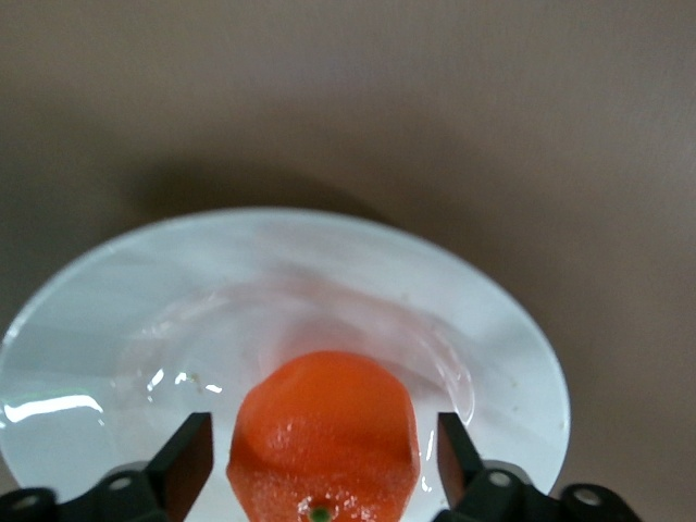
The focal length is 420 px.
(1) Give the pixel coordinates of the plate.
Solution: (132, 317)
(2) Give a pixel on an orange, and its distance along the optical axis in m.
Solution: (324, 436), 0.134 m
